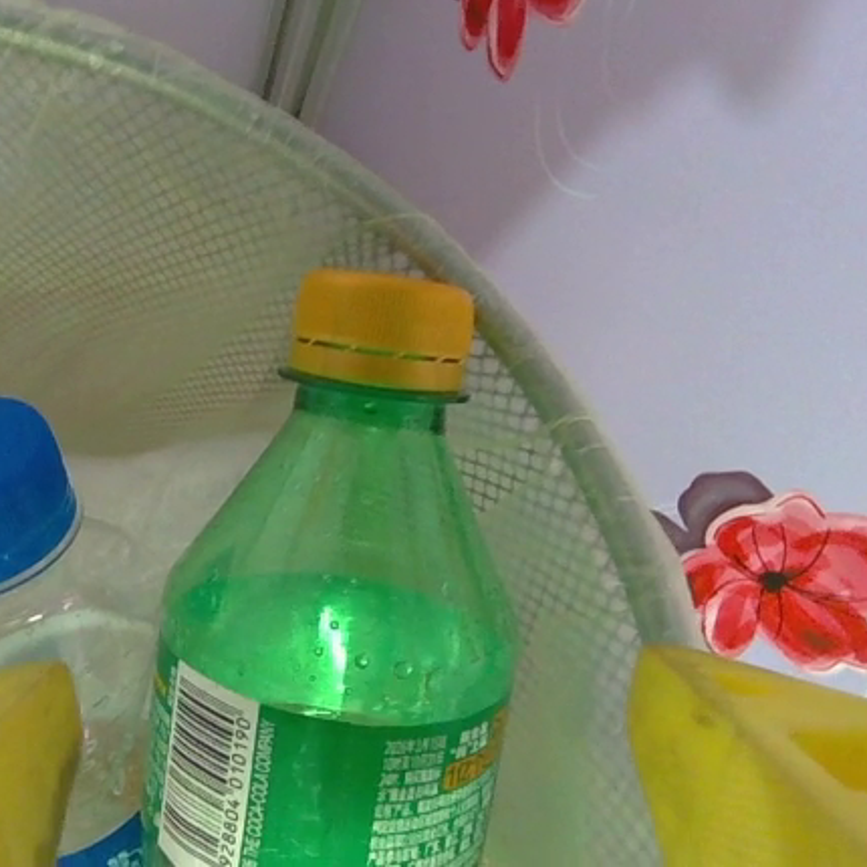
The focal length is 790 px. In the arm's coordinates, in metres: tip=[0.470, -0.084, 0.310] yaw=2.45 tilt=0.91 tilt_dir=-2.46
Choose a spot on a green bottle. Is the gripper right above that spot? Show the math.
Green bottle: at (333, 646)
Spot straight below the gripper: (319, 704)
Error right in the picture ~ 0.002 m
Error up in the picture ~ 0.008 m
Picture right, in the arm's axes = (cos(yaw), sin(yaw)) = (cos(2.45), sin(2.45)) = (-0.770, 0.638)
Picture up, in the arm's axes = (-sin(yaw), cos(yaw)) = (-0.638, -0.770)
Move = error right * picture right + error up * picture up = 0.002 * (-0.770, 0.638) + 0.008 * (-0.638, -0.770) = (-0.007, -0.005) m
Goal = tip + move = (0.470, -0.084) + (-0.007, -0.005) = (0.463, -0.089) m
Distance to move = sqrt((-0.007)**2 + (-0.005)**2) = 0.009 m
Lined up (within 0.02 m)? 0.009 < 0.02, so yes
